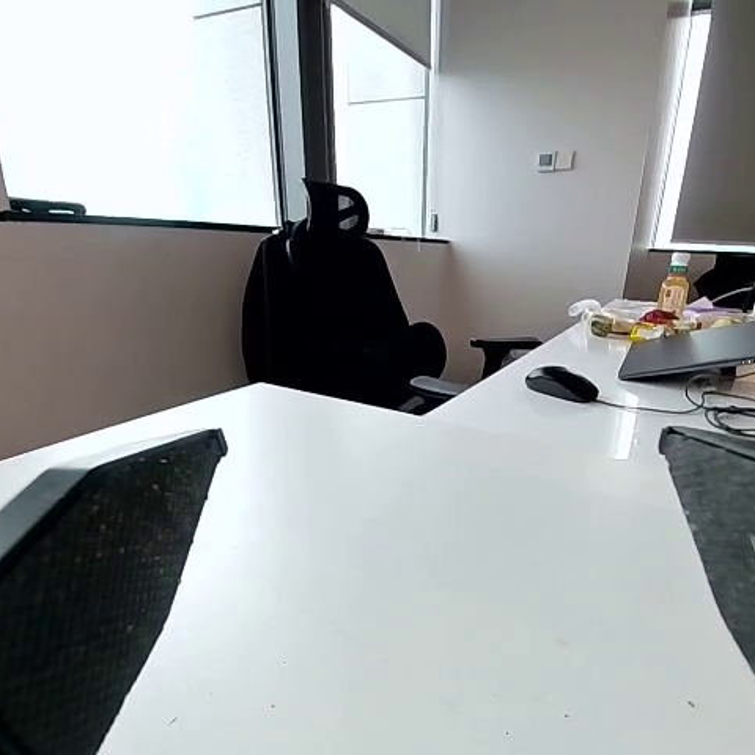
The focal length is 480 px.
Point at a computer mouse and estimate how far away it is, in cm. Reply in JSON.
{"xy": [560, 386], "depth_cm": 64.7}
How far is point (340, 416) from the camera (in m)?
0.537
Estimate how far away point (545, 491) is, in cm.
39.6
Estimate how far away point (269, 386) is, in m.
0.627
